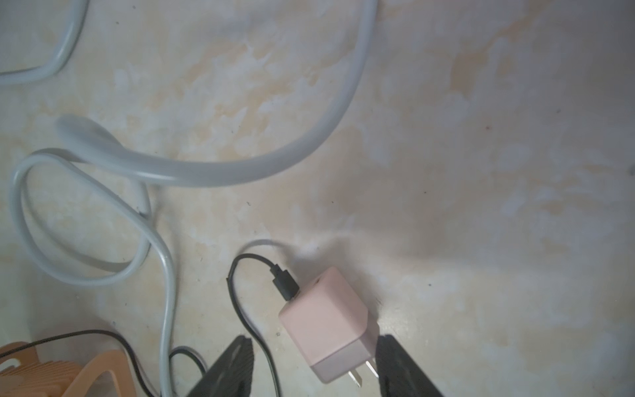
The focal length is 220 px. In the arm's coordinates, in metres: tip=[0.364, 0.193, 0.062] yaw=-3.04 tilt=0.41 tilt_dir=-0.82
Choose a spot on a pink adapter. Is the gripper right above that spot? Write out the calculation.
Pink adapter: pixel (327, 323)
Spot straight below the gripper: (325, 309)
Offset right in the picture ≈ 0.001 m
Offset up in the picture ≈ -0.006 m
Picture right, in the arm's axes = (cos(yaw), sin(yaw)) = (cos(-3.04), sin(-3.04)) = (-0.995, -0.101)
Picture up, in the arm's axes = (-sin(yaw), cos(yaw)) = (0.101, -0.995)
Move = offset right × picture right + offset up × picture up = 0.001 × (-0.995, -0.101) + (-0.006) × (0.101, -0.995) = (-0.002, 0.006) m
Goal = tip + move = (0.364, 0.193) + (-0.002, 0.006) = (0.362, 0.199) m
Distance to move = √((-0.002)² + 0.006²) = 0.006 m
Lined up (within 0.02 m)? 0.006 < 0.02, so yes
